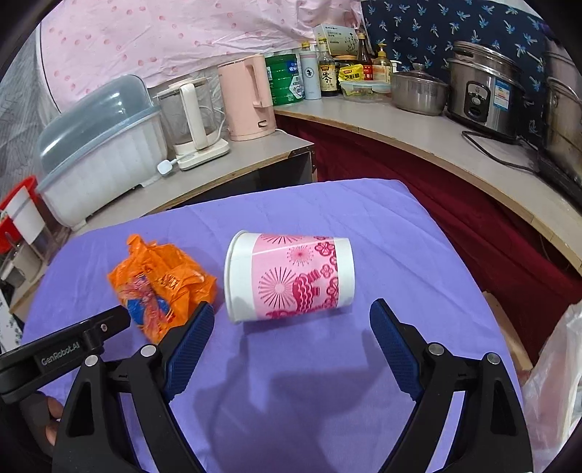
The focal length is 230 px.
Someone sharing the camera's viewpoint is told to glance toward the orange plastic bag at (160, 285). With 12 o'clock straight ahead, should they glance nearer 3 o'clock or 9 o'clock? 9 o'clock
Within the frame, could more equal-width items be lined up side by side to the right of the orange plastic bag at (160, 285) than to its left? yes
